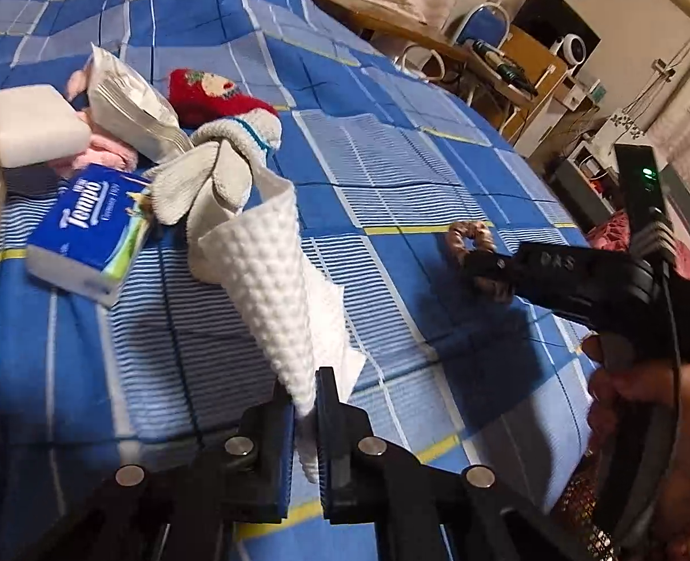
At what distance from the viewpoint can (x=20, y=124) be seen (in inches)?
4.46

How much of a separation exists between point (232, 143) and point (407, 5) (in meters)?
1.235

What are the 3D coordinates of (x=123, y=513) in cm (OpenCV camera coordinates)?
(-3.9, 4.4, 4.5)

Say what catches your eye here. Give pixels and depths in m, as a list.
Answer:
- white sponge block [35,127]: 0.120 m
- blue chair [481,20]: 1.341 m
- red sock [210,98]: 0.223 m
- blue Tempo tissue pack [95,232]: 0.131 m
- wooden desk [532,55]: 1.481 m
- white crinkled packet [132,103]: 0.152 m

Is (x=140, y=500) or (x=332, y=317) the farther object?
(x=332, y=317)

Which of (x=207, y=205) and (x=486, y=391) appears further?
(x=486, y=391)

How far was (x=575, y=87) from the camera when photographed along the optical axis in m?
1.507

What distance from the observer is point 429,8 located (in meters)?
1.048

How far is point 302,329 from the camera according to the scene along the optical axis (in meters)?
0.091

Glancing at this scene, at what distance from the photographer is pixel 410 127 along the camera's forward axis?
393 millimetres

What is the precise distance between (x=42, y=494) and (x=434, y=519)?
0.144 meters

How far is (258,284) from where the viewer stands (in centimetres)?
8.0

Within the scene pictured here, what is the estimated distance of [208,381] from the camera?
149 mm

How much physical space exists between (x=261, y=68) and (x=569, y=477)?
0.507m

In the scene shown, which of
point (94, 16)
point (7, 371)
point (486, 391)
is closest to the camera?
point (7, 371)

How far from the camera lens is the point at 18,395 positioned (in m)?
0.097

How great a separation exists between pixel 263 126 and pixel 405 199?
141mm

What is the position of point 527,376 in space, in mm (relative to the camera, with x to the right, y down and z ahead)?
(142, 72, 238)
